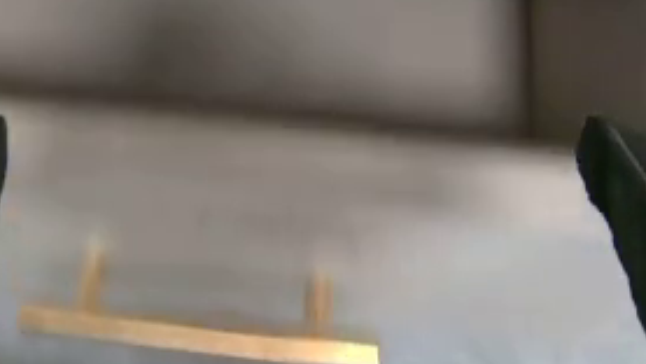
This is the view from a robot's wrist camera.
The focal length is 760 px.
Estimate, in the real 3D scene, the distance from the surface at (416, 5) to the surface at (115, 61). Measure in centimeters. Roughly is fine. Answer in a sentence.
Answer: It comes to 16 centimeters.
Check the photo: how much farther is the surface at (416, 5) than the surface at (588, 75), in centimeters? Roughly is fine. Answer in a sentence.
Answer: The surface at (416, 5) is farther by 9 centimeters.
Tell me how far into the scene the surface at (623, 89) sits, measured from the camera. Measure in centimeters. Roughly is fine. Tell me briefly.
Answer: Approximately 29 centimeters.
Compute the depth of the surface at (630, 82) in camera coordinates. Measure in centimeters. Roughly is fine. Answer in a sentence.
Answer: It's 28 centimeters away.
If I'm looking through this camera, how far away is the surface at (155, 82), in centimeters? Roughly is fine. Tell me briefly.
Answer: 39 centimeters from the camera.
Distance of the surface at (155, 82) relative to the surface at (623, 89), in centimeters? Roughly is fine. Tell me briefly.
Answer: Straight line: 22 centimeters.
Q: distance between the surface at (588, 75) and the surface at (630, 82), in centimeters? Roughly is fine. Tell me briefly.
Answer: Around 4 centimeters, point to point.
